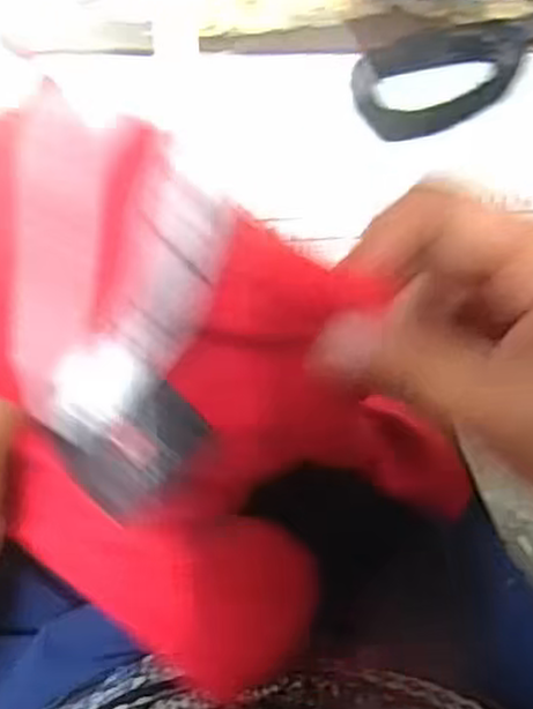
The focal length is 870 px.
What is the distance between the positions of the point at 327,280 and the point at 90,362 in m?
0.065

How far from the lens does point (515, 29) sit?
0.398 m

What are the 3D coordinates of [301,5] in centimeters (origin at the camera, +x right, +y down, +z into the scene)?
(1.4, -14.8, 41.3)

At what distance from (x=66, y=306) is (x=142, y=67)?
0.790 ft

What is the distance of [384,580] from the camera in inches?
39.70

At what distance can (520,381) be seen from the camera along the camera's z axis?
0.239 metres

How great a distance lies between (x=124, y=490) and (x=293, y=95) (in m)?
0.236

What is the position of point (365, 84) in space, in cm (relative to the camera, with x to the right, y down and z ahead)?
(4.1, -11.0, 39.3)

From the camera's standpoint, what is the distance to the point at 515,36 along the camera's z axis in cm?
39.8

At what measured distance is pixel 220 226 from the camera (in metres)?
0.180

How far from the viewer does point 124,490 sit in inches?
8.65

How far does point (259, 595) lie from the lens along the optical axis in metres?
0.329

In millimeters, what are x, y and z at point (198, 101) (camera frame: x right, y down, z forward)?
(-30, -105, 397)

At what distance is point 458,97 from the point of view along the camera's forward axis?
1.269ft

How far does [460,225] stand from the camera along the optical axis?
235 mm
